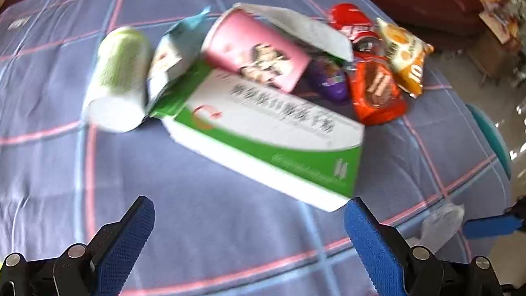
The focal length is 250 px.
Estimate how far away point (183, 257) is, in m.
0.150
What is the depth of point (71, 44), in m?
0.263
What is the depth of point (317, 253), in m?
0.164
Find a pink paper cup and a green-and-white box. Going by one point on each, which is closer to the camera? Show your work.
Pink paper cup: pixel (239, 44), depth ≈ 20.7 cm
Green-and-white box: pixel (278, 139), depth ≈ 17.8 cm
Compare the depths: 17.8 < 20.7
Closer to the camera: green-and-white box
